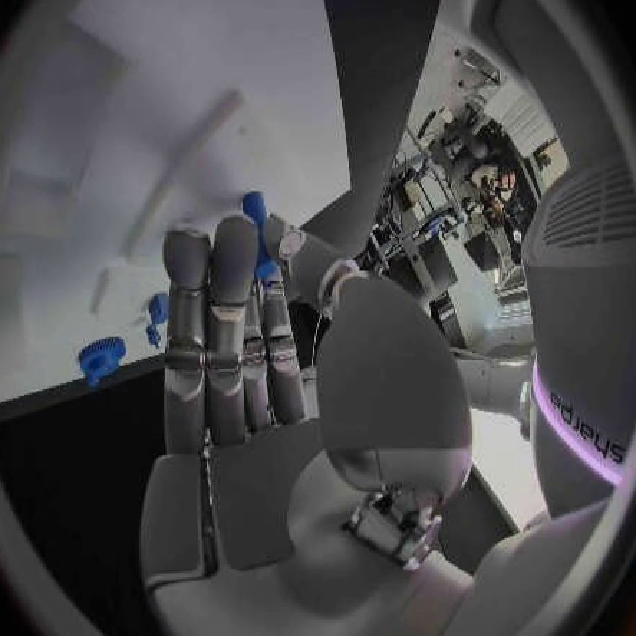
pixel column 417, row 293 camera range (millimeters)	1129
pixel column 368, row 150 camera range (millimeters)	156
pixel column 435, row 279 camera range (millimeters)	1114
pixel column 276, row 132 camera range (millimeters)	91
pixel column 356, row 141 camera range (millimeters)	138
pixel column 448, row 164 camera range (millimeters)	1587
